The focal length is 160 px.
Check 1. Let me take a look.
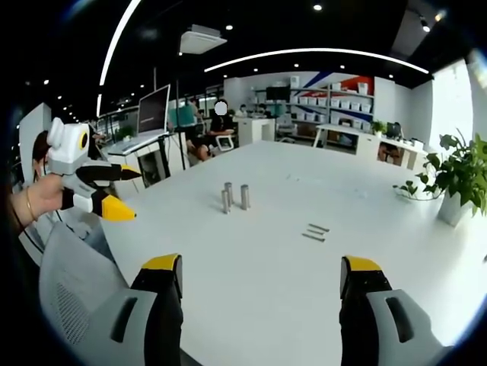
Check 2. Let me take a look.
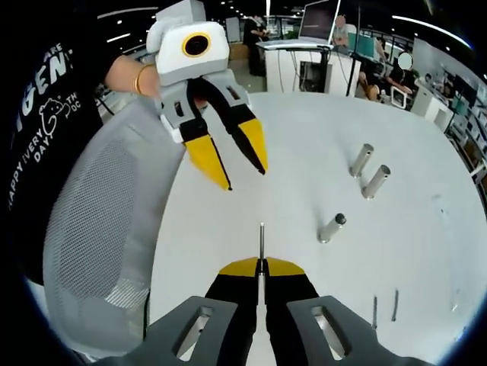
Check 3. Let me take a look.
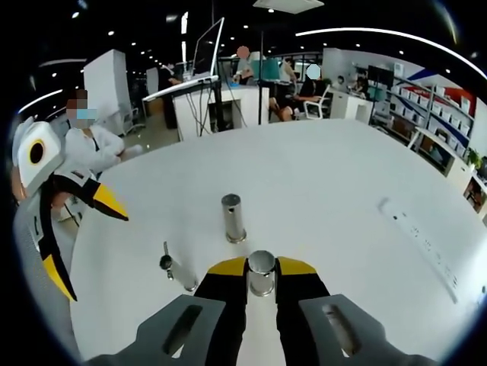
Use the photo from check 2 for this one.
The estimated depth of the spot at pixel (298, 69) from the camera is 4.8 feet.
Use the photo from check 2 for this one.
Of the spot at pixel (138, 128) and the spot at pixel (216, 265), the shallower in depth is the spot at pixel (216, 265).
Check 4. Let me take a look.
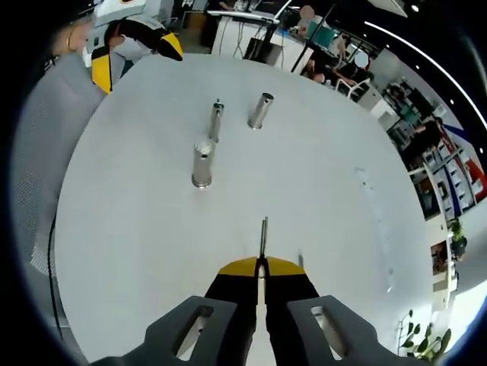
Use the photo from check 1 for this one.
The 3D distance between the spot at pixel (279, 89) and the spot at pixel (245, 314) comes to 13.9 feet.
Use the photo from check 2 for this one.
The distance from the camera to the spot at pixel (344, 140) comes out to 1.0 feet.
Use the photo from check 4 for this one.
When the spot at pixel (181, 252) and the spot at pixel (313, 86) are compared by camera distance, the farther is the spot at pixel (313, 86).
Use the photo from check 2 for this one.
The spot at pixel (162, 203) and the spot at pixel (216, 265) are 0.6 feet apart.
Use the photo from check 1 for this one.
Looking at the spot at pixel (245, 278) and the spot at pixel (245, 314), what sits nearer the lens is the spot at pixel (245, 314).
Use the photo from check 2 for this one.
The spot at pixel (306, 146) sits 1.0 feet from the camera.
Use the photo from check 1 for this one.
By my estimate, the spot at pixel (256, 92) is 17.8 feet from the camera.
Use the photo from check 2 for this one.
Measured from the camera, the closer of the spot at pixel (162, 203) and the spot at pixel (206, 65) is the spot at pixel (206, 65).
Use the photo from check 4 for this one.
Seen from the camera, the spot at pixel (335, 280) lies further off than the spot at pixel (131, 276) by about 0.2 feet.
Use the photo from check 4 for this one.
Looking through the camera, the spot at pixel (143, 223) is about 0.5 feet away.
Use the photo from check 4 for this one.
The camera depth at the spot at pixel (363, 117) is 1.8 feet.
